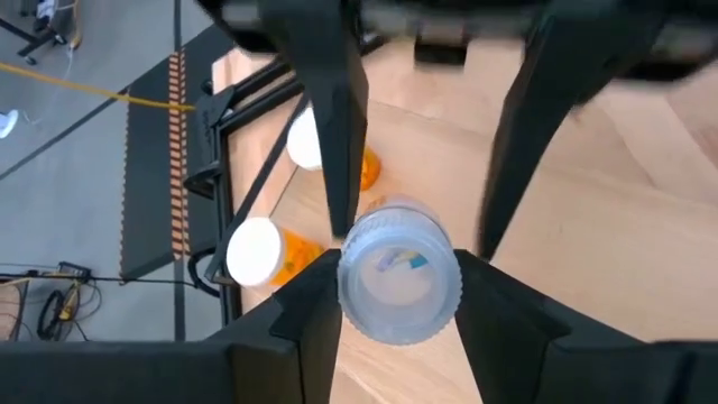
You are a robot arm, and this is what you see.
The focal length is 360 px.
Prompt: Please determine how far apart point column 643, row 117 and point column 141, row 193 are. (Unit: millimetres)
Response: 2351 millimeters

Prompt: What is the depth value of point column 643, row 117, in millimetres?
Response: 343 millimeters

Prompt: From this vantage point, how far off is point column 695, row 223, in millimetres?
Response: 190 millimeters

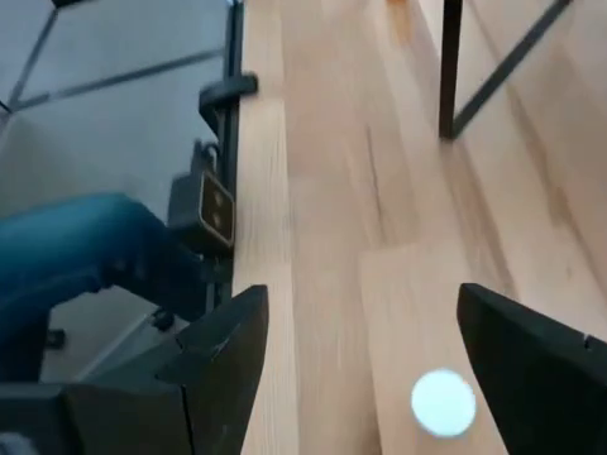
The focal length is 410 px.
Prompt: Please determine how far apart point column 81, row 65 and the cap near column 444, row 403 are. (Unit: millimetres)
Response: 2501 millimeters

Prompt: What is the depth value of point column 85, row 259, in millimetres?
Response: 601 millimeters

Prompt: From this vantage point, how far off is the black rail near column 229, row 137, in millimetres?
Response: 369 millimeters

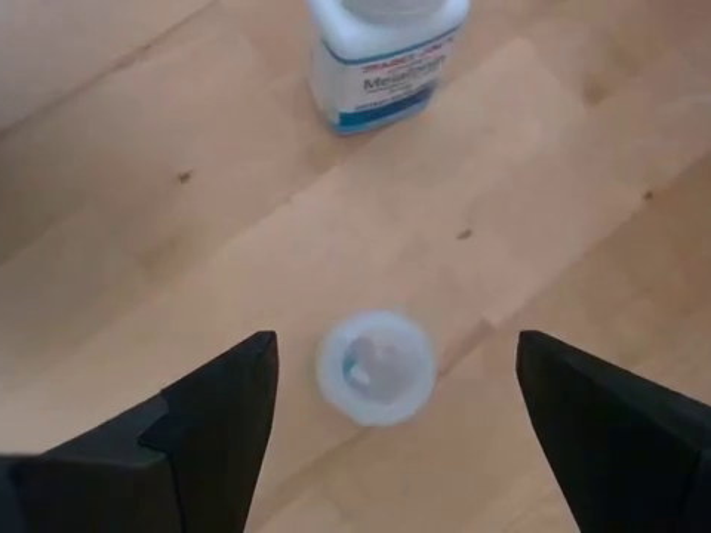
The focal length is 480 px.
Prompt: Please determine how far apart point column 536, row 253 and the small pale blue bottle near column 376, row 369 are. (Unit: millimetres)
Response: 83 millimeters

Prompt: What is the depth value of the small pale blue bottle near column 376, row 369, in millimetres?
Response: 188 millimeters

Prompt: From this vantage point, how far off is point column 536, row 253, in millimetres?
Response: 202 millimeters

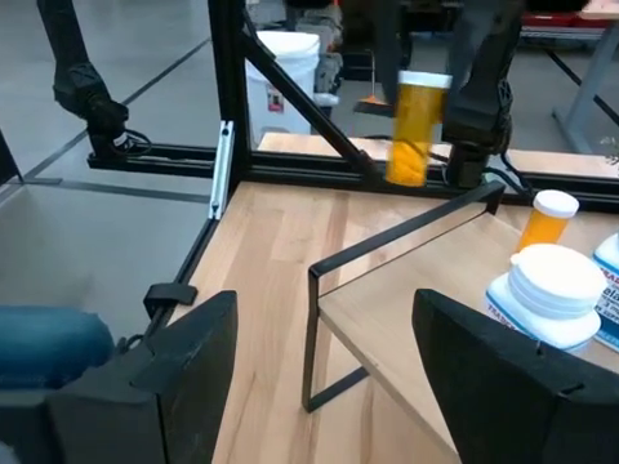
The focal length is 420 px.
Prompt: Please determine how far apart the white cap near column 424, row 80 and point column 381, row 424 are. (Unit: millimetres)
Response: 297 millimeters

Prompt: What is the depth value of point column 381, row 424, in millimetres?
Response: 378 millimeters

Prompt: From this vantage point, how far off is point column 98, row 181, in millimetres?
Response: 2232 millimeters

